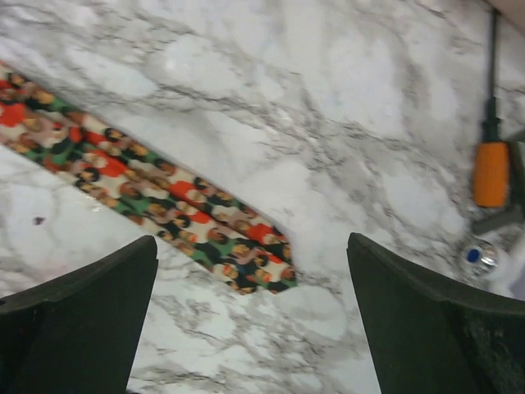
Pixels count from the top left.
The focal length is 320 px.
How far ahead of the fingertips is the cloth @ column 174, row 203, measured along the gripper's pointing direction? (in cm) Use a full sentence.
The fingertips would come level with the cloth @ column 174, row 203 after a forward move of 10.8 centimeters.

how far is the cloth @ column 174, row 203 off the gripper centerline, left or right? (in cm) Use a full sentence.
The sideways correction needed to align the end effector with the cloth @ column 174, row 203 is 7.7 centimeters left.

